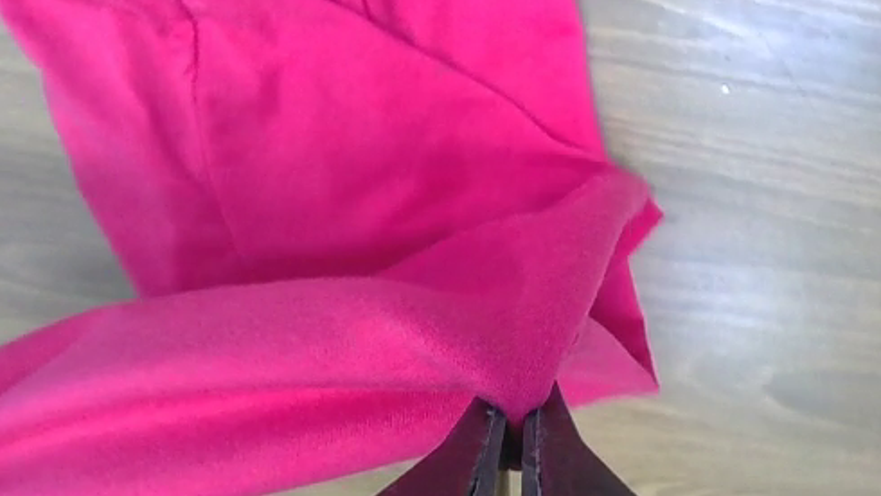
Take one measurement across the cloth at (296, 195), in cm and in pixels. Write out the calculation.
Real span ~ 23.4 cm
Endpoints: (85, 195), (648, 195)
Span in pixels = 648 - 85 = 563 px
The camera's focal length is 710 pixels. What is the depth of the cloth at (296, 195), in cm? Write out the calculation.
Depth = focal length * real span / span in pixels = 710 * 23.4 / 563 = 29.5 cm
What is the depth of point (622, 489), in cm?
8.8
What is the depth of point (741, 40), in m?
0.269
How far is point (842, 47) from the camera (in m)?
0.269
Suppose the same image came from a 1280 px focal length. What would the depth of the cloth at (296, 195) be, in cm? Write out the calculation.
Depth = focal length * real span / span in pixels = 1280 * 23.4 / 563 = 53.2 cm
